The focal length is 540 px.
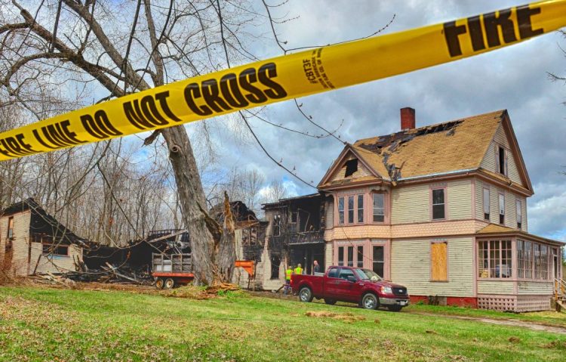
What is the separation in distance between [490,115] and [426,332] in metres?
23.8

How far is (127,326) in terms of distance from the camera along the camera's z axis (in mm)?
9406

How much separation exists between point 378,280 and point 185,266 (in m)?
16.4

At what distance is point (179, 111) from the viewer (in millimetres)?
4988

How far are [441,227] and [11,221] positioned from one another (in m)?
33.3

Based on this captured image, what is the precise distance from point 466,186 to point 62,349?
2627 cm

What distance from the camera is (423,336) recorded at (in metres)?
11.8

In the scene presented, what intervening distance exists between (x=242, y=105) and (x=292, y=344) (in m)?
5.73

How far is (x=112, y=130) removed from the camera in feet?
18.6

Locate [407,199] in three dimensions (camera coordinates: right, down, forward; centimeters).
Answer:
(750, 113, 3247)

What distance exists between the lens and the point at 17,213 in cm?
4203

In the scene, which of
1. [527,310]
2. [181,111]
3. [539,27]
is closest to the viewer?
[539,27]

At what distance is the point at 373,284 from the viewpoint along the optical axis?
23453 millimetres

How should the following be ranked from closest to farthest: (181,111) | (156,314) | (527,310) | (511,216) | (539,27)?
(539,27)
(181,111)
(156,314)
(527,310)
(511,216)

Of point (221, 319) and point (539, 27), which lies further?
point (221, 319)

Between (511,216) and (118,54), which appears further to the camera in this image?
(511,216)

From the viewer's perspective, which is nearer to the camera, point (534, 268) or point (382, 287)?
point (382, 287)

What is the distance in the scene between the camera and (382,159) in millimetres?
35750

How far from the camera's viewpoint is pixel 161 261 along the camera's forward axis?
37.8 meters

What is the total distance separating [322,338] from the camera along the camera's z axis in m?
9.98

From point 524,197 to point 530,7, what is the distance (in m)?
36.0

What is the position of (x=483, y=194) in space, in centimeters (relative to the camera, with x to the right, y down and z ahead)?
(1131, 77, 3050)

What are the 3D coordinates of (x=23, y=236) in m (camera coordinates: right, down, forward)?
(-19.90, 4.28, 41.38)
